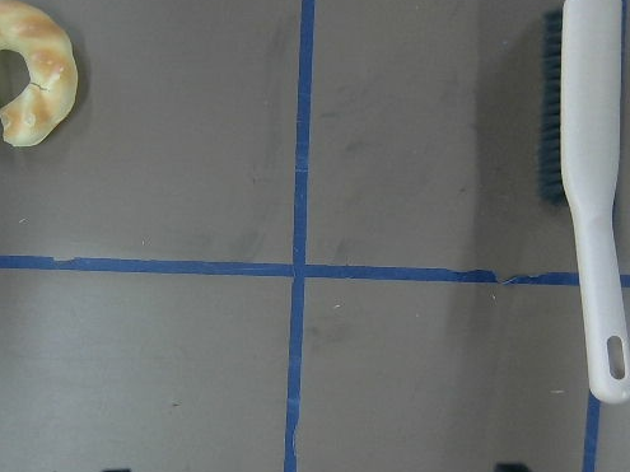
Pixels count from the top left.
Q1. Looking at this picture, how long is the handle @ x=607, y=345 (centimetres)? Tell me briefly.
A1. Estimated 12.2 centimeters.

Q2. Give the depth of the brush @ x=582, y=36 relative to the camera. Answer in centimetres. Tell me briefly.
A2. Looks like 39.3 centimeters.

